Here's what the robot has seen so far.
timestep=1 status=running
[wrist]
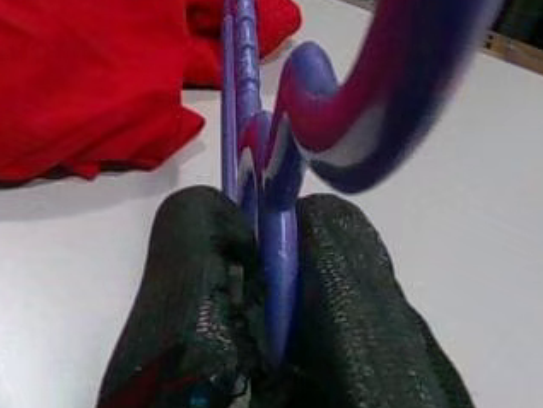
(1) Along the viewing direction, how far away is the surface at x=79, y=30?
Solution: 32.0 cm
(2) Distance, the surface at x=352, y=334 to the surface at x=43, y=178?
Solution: 26.1 cm
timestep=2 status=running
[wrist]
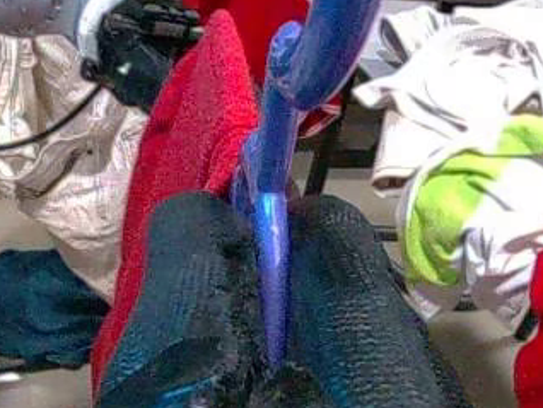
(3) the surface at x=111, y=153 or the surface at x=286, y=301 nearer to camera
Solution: The surface at x=286, y=301
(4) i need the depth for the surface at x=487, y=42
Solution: 79.5 cm
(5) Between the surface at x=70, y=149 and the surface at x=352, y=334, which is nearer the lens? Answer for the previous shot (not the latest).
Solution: The surface at x=352, y=334
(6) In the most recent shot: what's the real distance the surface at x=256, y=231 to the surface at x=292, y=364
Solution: 1.8 cm
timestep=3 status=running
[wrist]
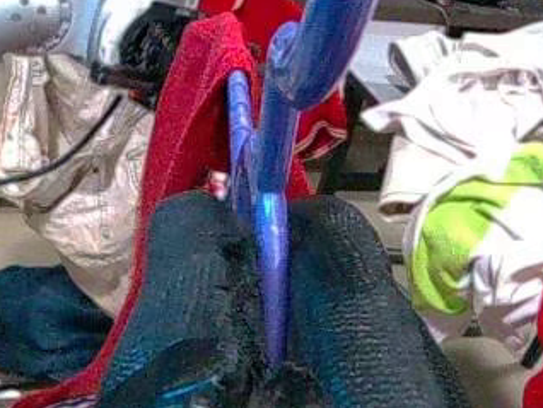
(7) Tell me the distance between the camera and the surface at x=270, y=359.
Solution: 7.1 cm
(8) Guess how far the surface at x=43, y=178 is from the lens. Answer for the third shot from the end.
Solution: 30.1 cm
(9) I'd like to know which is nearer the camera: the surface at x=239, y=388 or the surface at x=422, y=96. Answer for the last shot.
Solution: The surface at x=239, y=388
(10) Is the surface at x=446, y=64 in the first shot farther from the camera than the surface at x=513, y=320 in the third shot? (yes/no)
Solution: No
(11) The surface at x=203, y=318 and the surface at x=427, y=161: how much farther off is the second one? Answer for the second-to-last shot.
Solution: 61.4 cm
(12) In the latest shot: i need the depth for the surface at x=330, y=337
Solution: 6.7 cm
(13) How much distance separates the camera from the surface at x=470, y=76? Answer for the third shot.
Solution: 79.4 cm
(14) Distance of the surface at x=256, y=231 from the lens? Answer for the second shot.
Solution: 8.0 cm
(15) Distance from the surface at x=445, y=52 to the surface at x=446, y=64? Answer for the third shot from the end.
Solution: 0.1 cm
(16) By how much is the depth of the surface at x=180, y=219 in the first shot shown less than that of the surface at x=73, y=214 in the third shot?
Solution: 82.0 cm
